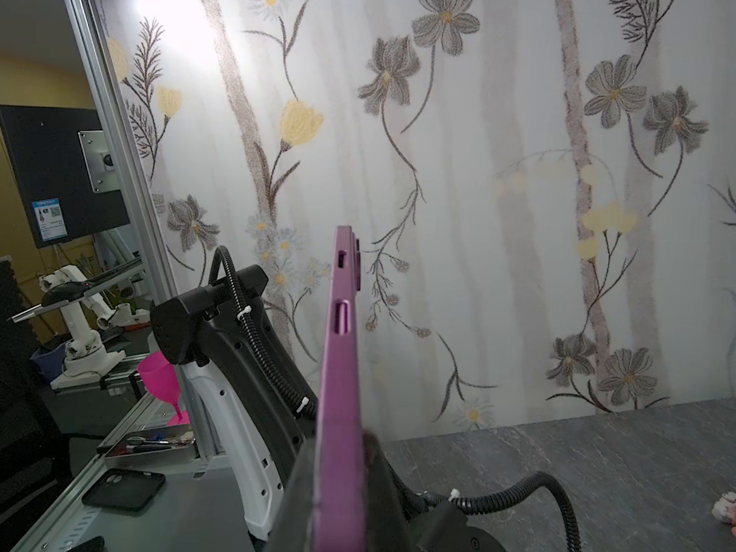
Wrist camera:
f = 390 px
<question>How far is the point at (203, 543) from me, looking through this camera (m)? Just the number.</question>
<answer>0.618</answer>
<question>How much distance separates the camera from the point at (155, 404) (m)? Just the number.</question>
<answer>1.003</answer>
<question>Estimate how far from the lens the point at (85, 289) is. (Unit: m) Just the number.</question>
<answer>0.761</answer>
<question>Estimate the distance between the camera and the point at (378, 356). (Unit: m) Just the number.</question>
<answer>0.775</answer>
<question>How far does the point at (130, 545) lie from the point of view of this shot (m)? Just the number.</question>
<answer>0.634</answer>
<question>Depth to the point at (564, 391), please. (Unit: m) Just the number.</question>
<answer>0.790</answer>
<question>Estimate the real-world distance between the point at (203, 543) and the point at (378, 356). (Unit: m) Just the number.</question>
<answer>0.398</answer>
